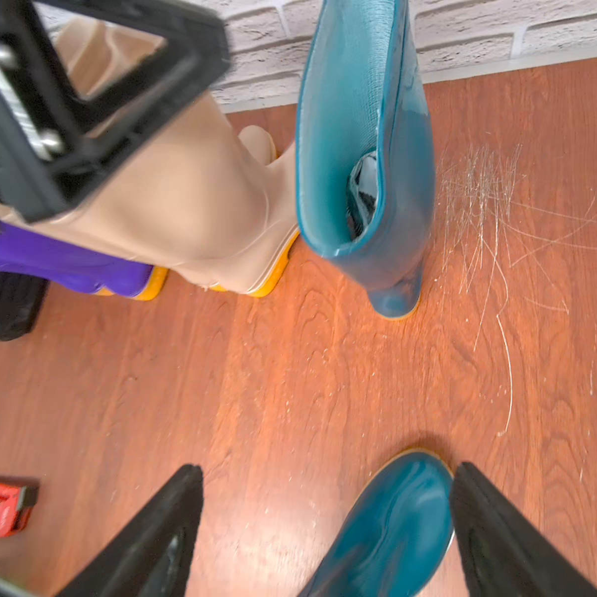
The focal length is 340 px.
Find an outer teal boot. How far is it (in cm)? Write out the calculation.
Pixel: (385, 554)
Edges: (348, 515), (437, 568)
Size in pixels = √((437 − 348)² + (568 − 515)²) = 104 px
Physical size ≈ 9.5 cm
Distance from the camera = focal length × physical size ÷ size in pixels = 340 × 9.5 ÷ 104 = 31.1 cm
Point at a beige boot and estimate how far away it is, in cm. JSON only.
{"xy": [193, 210], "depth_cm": 30.0}
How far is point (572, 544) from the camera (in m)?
0.299
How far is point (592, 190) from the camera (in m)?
0.371
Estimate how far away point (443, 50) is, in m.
0.468
